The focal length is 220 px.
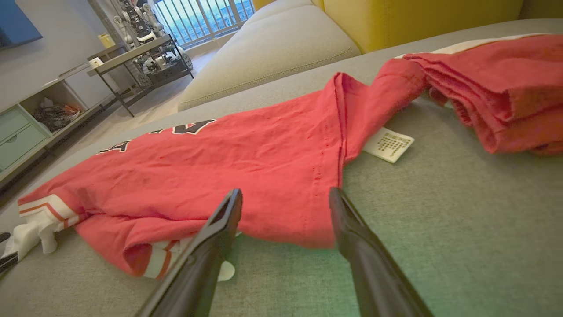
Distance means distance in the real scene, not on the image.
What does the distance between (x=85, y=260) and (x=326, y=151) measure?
0.239 m

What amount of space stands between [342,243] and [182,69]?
3.026 meters

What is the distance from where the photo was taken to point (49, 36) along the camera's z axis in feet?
6.722

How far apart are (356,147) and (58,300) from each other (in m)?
0.279

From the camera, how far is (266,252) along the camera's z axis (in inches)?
5.81

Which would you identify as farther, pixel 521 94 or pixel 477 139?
pixel 477 139

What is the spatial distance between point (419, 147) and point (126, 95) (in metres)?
3.310

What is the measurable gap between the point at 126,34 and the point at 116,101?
787mm

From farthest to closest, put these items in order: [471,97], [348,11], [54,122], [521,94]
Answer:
[54,122] > [348,11] > [471,97] > [521,94]

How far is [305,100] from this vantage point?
0.818ft

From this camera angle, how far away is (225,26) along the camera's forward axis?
10.986 ft

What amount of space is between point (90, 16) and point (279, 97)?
12.121 feet

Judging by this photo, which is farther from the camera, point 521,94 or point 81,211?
point 81,211

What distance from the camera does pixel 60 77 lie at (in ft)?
6.274

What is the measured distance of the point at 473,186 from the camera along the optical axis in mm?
134

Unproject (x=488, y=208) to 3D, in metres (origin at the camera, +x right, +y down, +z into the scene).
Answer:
(0.122, 0.019, 0.124)

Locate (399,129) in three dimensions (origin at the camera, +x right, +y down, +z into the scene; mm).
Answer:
(100, -40, 184)

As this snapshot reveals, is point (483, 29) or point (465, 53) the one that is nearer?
point (465, 53)

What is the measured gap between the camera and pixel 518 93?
115 millimetres

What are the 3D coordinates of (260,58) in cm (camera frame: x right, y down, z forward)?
(-6.0, -33.2, 60.9)

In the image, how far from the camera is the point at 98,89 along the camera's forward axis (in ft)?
7.285

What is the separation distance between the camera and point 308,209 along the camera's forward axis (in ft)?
0.440

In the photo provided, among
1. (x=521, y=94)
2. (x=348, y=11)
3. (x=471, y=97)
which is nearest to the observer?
(x=521, y=94)
